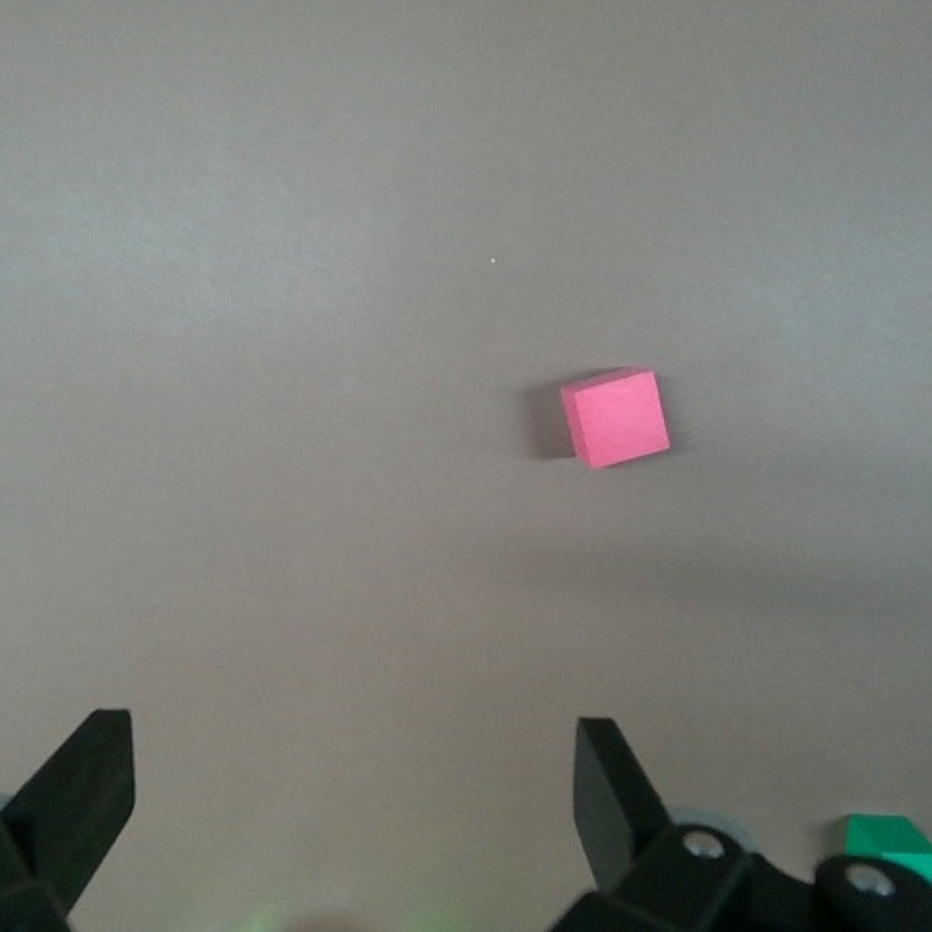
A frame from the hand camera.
need width of the pink-red cube seen at (x=614, y=408)
A: 6.6 cm
B: 18.6 cm
C: 11.1 cm
D: 4.0 cm
A
Which one is more distant from the lens: the green cube seen at (x=894, y=839) or the pink-red cube seen at (x=614, y=408)?
A: the pink-red cube
B: the green cube
B
